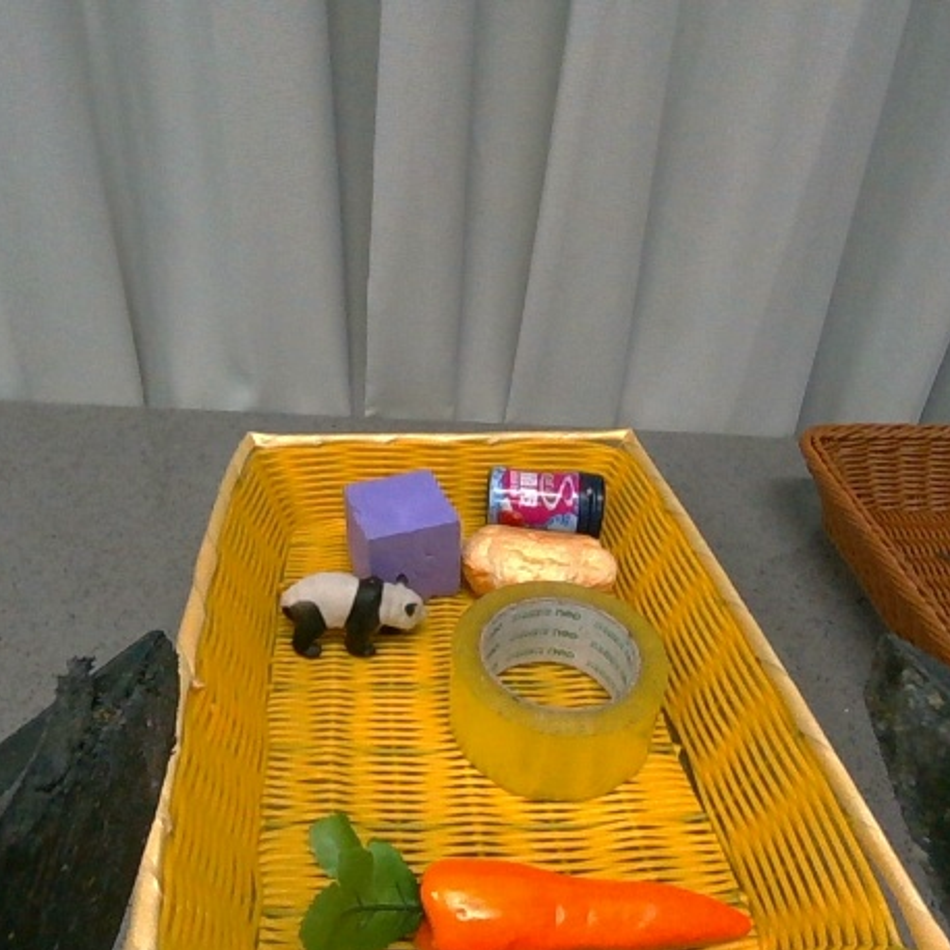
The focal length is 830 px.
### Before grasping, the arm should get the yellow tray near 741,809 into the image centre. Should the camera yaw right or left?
right

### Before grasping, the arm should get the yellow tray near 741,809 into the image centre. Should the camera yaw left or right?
right

